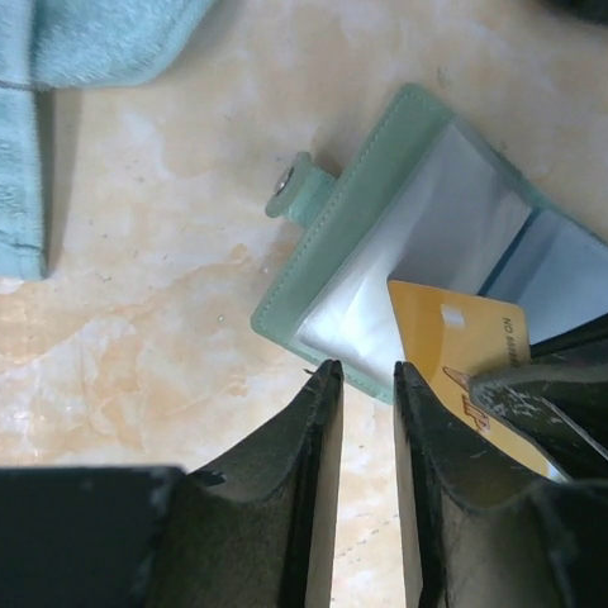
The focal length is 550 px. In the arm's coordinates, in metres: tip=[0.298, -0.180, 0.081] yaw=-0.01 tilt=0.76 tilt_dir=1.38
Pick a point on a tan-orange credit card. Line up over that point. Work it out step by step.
Tan-orange credit card: at (460, 329)
Spot straight below the gripper: (343, 339)
Error right in the picture ≈ 0.037 m
Error up in the picture ≈ 0.006 m
Picture right, in the arm's axes = (cos(yaw), sin(yaw)) = (cos(-0.01), sin(-0.01)) = (1.000, -0.010)
Picture up, in the arm's axes = (-sin(yaw), cos(yaw)) = (0.010, 1.000)
Move = error right * picture right + error up * picture up = 0.037 * (1.000, -0.010) + 0.006 * (0.010, 1.000) = (0.037, 0.006) m
New position = tip + move = (0.298, -0.180) + (0.037, 0.006) = (0.335, -0.174) m
Distance to move = sqrt(0.037^2 + 0.006^2) = 0.037 m
Lined up before moving (within 0.02 m)? 0.037 >= 0.02, so no
